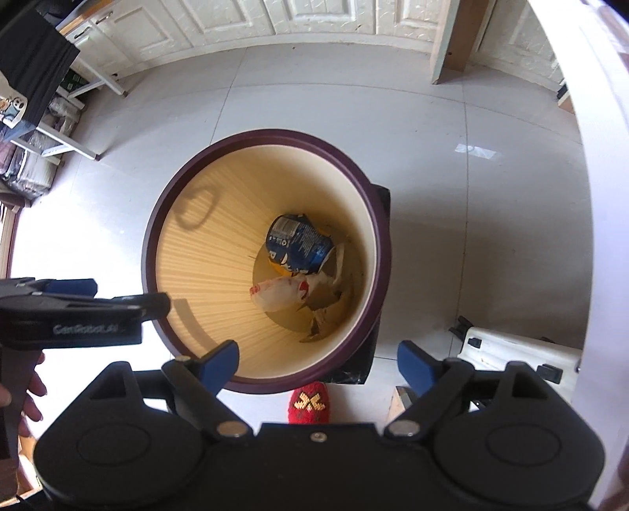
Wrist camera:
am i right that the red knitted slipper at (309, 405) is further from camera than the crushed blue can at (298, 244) yes
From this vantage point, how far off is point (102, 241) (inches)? around 34.2 inches
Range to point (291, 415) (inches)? around 26.4 inches
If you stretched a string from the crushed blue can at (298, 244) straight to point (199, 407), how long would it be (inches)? around 14.6 inches
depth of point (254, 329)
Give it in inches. around 15.8 inches
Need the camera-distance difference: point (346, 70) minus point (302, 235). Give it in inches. around 13.9 inches
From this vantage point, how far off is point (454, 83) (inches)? around 28.5 inches
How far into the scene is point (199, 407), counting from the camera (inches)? around 2.5 inches
